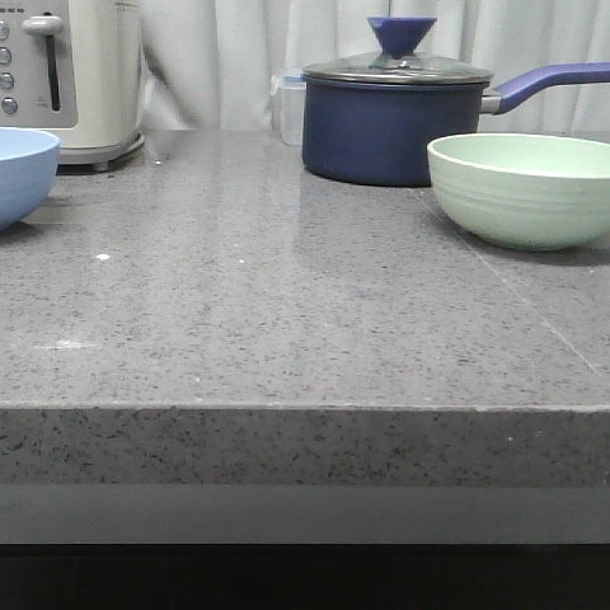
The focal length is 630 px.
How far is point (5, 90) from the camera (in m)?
0.549
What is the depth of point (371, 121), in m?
0.527
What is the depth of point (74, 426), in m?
0.247
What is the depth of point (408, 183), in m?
0.541
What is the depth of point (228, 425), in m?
0.247
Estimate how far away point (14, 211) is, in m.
0.407
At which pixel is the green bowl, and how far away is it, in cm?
(520, 191), 35.5 cm
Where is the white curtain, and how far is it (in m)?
(206, 64), 0.837 m
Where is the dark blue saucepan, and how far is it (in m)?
(360, 134), 0.533 m
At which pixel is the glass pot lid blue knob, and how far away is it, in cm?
(402, 34), 55.1 cm
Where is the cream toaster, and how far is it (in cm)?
(67, 71), 54.3 cm
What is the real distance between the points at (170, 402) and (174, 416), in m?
0.006
